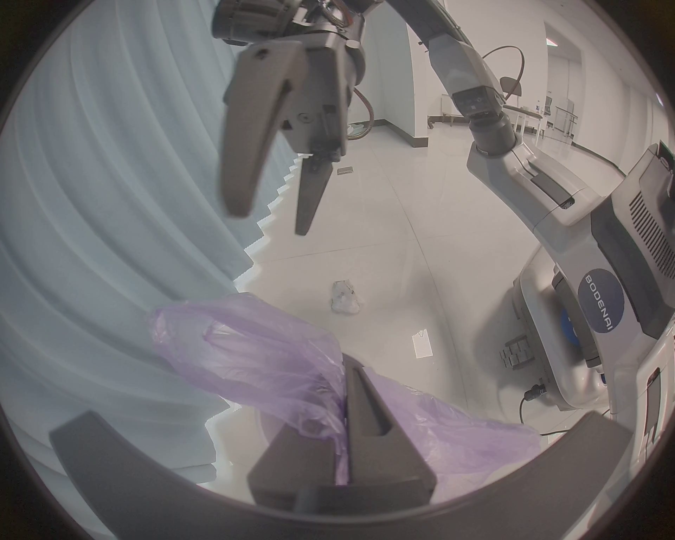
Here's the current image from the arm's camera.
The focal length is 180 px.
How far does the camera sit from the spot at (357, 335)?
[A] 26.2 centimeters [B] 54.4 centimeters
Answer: B
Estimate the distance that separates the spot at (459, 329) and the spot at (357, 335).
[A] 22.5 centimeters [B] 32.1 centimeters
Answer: B
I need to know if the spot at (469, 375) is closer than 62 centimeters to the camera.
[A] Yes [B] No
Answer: A
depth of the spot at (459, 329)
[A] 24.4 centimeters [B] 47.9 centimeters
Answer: B
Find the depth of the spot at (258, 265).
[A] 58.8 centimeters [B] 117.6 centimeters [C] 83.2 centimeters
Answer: C
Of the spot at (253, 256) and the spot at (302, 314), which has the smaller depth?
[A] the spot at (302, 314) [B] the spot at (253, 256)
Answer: A
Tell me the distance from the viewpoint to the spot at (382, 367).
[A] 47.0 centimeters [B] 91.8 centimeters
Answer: A
